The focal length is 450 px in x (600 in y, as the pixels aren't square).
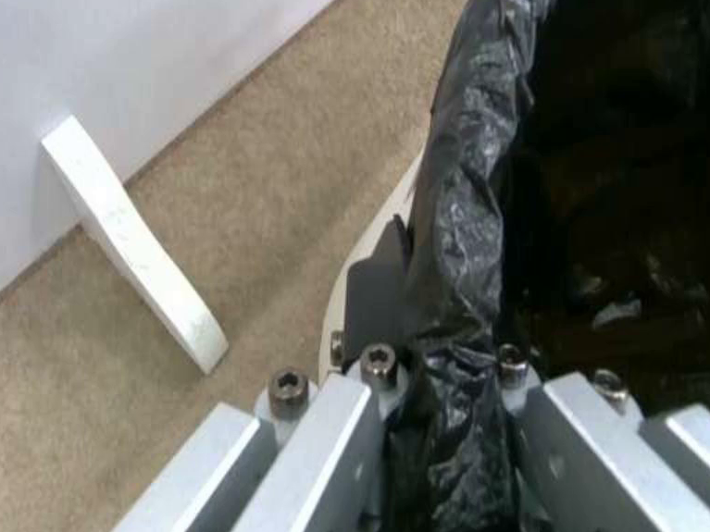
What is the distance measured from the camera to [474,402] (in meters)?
0.08

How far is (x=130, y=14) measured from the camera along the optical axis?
0.28m

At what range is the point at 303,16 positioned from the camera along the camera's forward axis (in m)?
0.44

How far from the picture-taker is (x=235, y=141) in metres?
0.42

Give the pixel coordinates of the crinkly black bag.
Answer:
[476,226]

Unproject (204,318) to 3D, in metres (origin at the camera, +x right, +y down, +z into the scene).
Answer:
(-0.111, 0.029, 0.338)

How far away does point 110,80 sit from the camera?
0.30m

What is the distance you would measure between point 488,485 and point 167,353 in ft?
1.08

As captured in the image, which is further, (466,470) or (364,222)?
(364,222)

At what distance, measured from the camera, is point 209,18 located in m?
0.34

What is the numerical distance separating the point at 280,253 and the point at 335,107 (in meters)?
0.13

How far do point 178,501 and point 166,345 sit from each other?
322 mm

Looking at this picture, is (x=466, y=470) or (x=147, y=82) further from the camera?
(x=147, y=82)

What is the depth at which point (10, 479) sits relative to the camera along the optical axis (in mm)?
313

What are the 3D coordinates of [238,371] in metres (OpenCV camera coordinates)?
(-0.093, 0.063, 0.365)

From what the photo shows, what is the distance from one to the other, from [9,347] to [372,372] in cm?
35.7

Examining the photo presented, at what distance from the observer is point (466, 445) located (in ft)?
0.26

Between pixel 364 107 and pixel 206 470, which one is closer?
pixel 206 470
